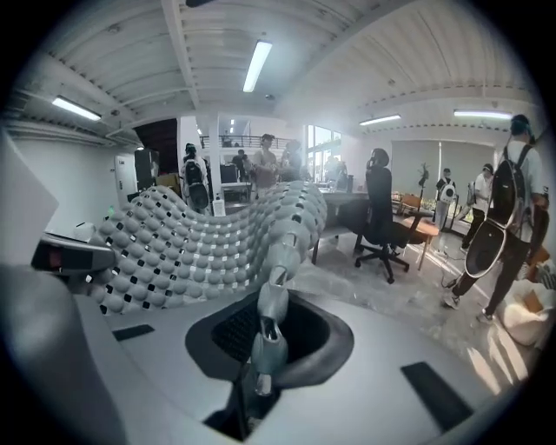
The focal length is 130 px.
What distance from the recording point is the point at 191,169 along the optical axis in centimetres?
181.0

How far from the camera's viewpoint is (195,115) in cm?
224.3

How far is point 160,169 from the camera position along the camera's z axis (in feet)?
9.166

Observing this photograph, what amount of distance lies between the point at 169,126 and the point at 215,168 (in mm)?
1911

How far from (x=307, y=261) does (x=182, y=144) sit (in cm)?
373.4

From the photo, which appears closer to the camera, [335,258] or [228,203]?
[335,258]

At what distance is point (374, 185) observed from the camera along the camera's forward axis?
941 millimetres

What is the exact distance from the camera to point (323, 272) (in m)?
1.180

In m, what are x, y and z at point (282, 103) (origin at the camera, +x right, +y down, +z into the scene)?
(0.191, -2.780, 2.368)

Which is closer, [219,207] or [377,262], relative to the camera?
[219,207]

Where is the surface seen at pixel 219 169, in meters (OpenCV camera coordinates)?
(-1.306, -1.323, 2.830)

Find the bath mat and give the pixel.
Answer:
[201, 243]

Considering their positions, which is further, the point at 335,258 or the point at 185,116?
the point at 185,116

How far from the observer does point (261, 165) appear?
1999mm

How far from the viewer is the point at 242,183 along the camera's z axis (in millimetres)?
3012

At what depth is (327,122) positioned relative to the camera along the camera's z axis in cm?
320.9

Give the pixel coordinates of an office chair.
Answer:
(382,217)

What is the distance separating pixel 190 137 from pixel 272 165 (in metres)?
3.124

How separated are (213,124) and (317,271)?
3.577 meters
